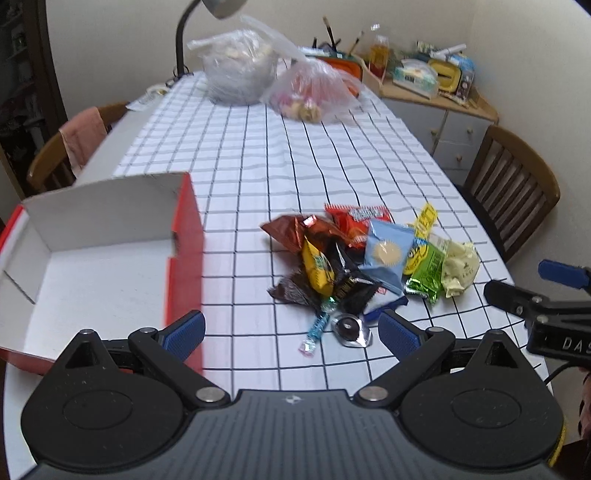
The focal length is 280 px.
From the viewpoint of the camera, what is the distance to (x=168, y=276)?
0.657 ft

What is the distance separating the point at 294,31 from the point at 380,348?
107.3 centimetres

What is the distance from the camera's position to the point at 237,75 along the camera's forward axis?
61.3 centimetres

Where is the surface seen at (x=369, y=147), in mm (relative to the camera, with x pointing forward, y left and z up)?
(562, -160, 201)

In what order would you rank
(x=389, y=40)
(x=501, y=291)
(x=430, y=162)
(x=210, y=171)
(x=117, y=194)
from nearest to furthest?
(x=501, y=291)
(x=117, y=194)
(x=210, y=171)
(x=430, y=162)
(x=389, y=40)

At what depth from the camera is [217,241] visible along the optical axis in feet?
1.202

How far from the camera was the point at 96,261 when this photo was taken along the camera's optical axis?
32.2 centimetres

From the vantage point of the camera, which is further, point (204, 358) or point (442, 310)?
point (442, 310)

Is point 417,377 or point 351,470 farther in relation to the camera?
point 417,377

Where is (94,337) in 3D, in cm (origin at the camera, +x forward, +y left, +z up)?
(7.4, 7.0, -3.4)

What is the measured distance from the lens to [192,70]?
843mm

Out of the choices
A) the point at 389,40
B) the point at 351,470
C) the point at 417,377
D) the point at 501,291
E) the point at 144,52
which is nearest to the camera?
the point at 351,470

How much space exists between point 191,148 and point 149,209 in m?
0.260

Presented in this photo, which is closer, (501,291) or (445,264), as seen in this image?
(501,291)

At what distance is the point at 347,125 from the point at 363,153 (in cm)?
13.1

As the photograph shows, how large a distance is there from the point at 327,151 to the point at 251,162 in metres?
0.155

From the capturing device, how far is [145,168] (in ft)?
1.546

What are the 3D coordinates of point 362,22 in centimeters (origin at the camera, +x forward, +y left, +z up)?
(82.2, -26.6, 86.4)

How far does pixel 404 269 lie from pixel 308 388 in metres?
0.174

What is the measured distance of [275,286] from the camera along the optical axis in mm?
320

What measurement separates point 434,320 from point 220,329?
0.840ft

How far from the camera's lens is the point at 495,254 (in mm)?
383

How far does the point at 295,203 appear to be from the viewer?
1.394ft
